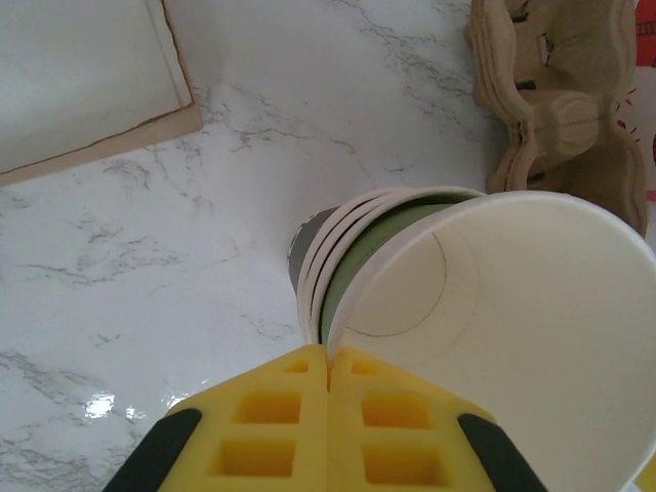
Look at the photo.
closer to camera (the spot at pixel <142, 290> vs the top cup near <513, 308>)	The top cup near <513, 308>.
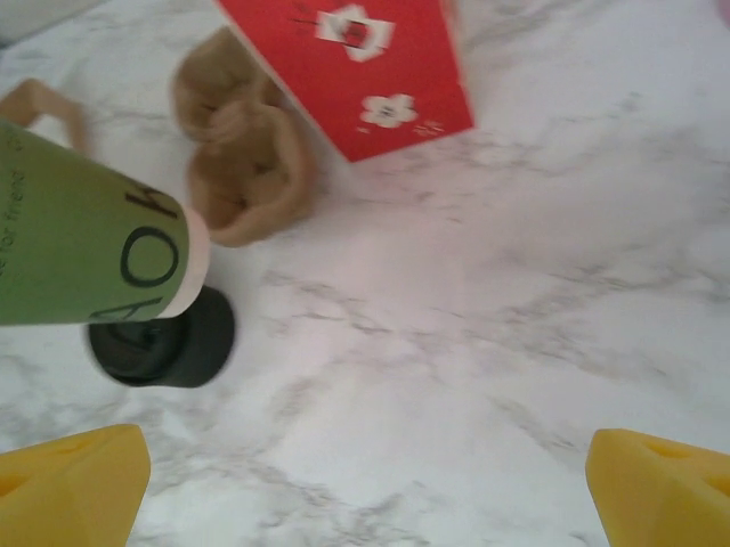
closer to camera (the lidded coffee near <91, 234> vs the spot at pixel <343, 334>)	The lidded coffee near <91, 234>.
